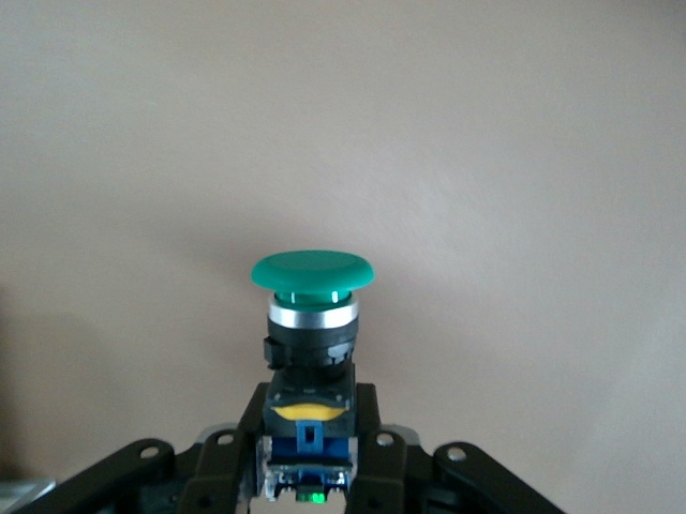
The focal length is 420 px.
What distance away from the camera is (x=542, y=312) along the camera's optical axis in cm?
32.5

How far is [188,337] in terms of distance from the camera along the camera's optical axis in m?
0.34

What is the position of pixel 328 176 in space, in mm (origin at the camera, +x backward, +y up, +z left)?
(-323, 64, 13)

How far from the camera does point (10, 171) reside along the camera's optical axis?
1.092ft

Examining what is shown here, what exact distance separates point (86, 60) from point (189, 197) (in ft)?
0.44

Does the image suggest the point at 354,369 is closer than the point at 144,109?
Yes

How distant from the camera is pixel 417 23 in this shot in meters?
0.31

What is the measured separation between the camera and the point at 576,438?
0.33m

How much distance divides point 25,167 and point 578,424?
492mm

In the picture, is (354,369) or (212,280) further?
(212,280)

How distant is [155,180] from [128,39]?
0.11 metres

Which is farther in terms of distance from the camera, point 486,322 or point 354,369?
point 486,322

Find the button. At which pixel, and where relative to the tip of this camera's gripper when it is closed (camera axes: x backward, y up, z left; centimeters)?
(312, 322), offset (3.9, 4.0, -0.1)

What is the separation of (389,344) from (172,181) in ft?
0.71

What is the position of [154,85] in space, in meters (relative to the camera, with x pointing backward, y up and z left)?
(-0.323, 0.136, 0.150)

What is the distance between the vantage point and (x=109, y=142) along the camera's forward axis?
12.91 inches

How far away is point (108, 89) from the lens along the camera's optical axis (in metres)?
0.32

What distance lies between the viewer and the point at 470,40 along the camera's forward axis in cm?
31.0
